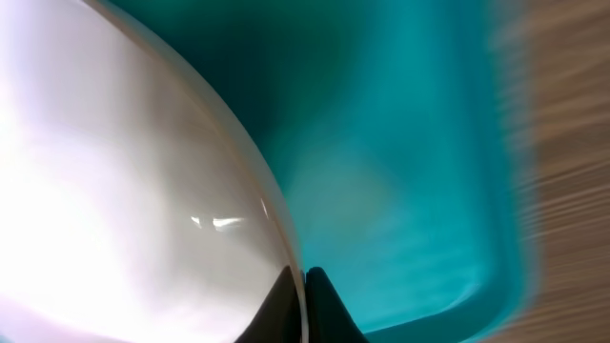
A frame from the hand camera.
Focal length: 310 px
Input: how far is it pixel (x=289, y=273) to pixel (x=300, y=157)
A) 9.6 cm B) 6.4 cm
Output: B
Input: how far is it pixel (x=431, y=192) to pixel (x=353, y=48)
A) 16.7 cm B) 8.0 cm
Output: B
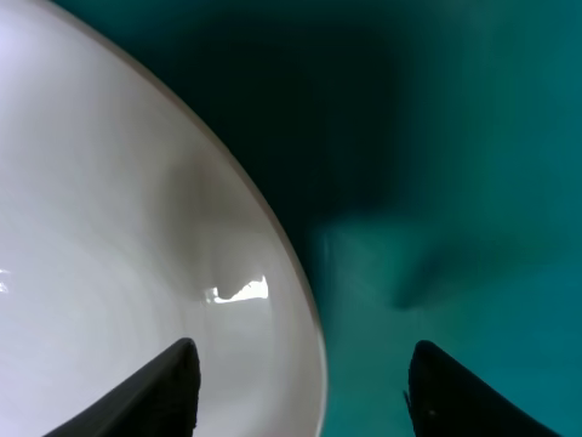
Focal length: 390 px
Input: how far is it pixel (x=401, y=152) to pixel (x=268, y=291)
A) 5.0 cm B) 7.9 cm
Output: A
Input: how far is it pixel (x=96, y=60) to pixel (x=39, y=177)
A) 3.4 cm B) 1.8 cm C) 6.4 cm
Output: A
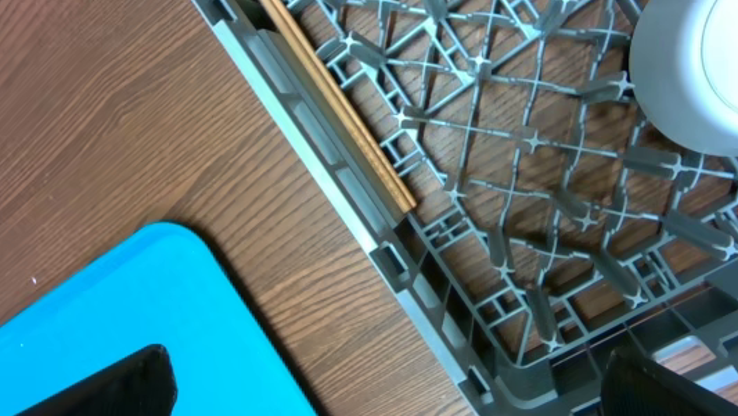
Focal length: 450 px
Input: how far is it pixel (x=189, y=136) to pixel (x=434, y=207)
A) 10.6 cm B) 21.9 cm
Output: B
Input: how far is it pixel (x=159, y=325) to pixel (x=683, y=113)
A) 22.5 cm B) 11.2 cm C) 45.1 cm
Output: C
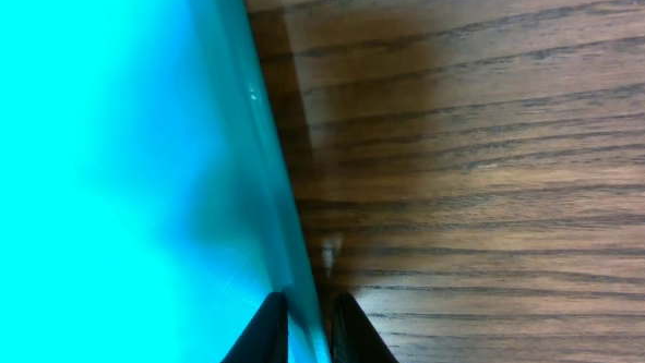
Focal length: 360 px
Input: how far is it pixel (x=22, y=46) to pixel (x=22, y=185)
A) 15.4 cm B) 3.4 cm C) 1.6 cm D) 7.2 cm
Output: B
Input: how far is it pixel (x=477, y=79) to pixel (x=397, y=299)
A) 3.7 cm B) 6.1 cm
Output: B
